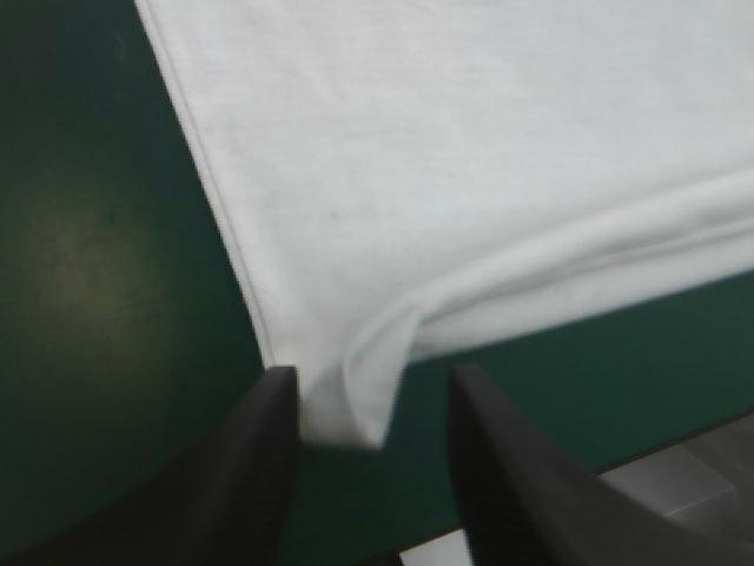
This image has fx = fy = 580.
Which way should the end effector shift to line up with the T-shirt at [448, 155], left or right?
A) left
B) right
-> B)
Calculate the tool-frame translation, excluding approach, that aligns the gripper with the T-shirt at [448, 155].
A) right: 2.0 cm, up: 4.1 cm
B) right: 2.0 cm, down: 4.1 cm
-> A)
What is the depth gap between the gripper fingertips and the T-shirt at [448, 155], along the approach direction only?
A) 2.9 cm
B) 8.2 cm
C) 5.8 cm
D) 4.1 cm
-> C)
